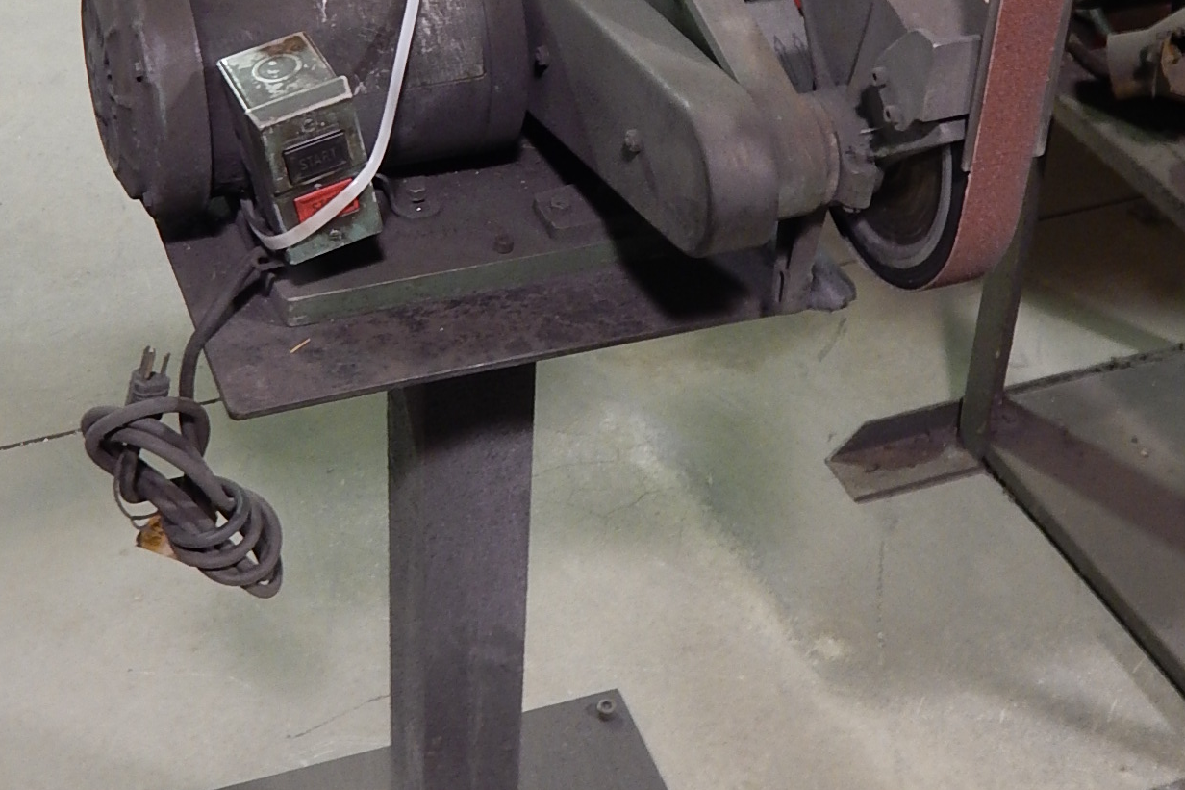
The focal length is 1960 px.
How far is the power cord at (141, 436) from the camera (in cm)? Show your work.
Edges: (257, 246), (264, 598)
True span ≈ 21.4 cm
Span in the image = √((264 − 257)² + (598 − 246)²) = 352 px
Depth = focal length × true span ÷ span in the image = 1960 × 21.4 ÷ 352 = 119.2 cm
